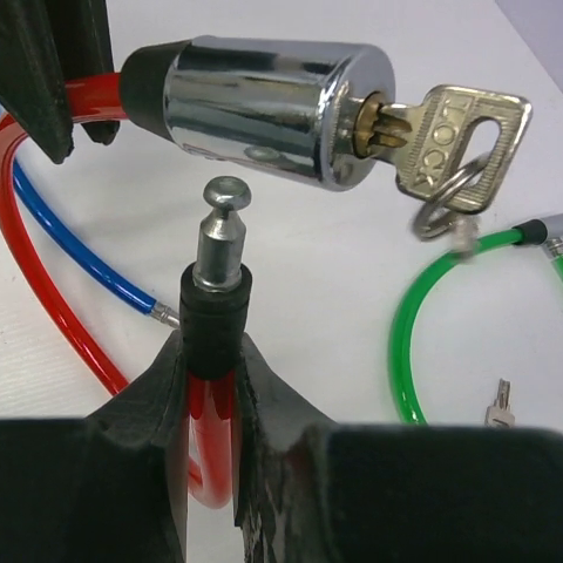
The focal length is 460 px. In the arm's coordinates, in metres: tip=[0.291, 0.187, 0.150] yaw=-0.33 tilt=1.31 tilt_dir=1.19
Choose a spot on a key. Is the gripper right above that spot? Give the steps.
Key: pixel (422, 140)
Going straight down, the gripper lands at: (212, 344)
Gap right in the image ≈ 0.022 m
Gap up in the image ≈ 0.011 m
Image right, in the arm's axes = (cos(yaw), sin(yaw)) = (cos(-0.33), sin(-0.33)) = (0.946, -0.324)
Image up, in the arm's axes = (-sin(yaw), cos(yaw)) = (0.324, 0.946)
Move = gap right × image right + gap up × image up = 0.022 × (0.946, -0.324) + 0.011 × (0.324, 0.946) = (0.024, 0.003) m
New position = tip + move = (0.291, 0.187) + (0.024, 0.003) = (0.315, 0.190) m
Length of the move = √(0.024² + 0.003²) = 0.024 m
Lined up (within 0.02 m)? 0.024 ≥ 0.02, so no
